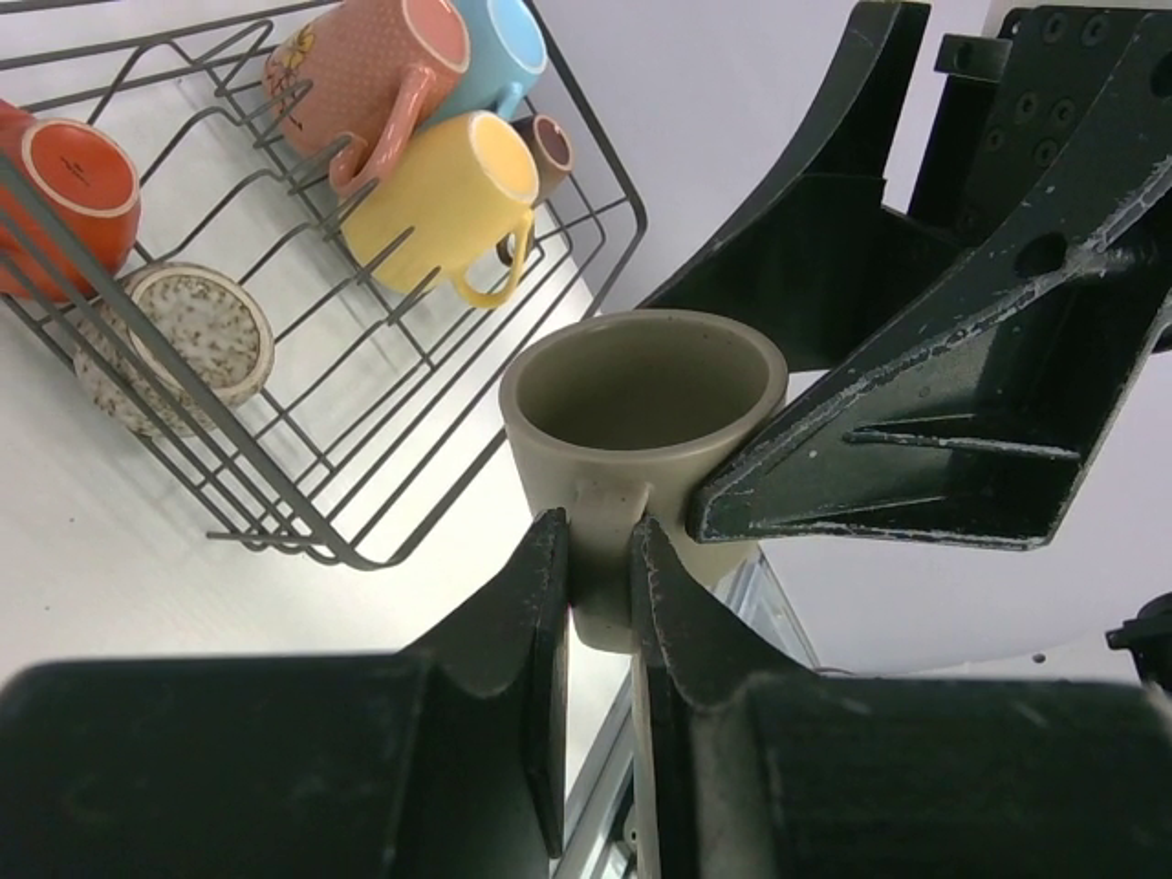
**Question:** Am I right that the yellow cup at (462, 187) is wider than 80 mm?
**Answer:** yes

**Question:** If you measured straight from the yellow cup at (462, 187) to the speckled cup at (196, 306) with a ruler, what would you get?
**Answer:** around 15.5 cm

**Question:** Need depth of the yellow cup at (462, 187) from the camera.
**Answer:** around 39.2 cm

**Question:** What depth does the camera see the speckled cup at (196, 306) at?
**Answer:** around 30.4 cm

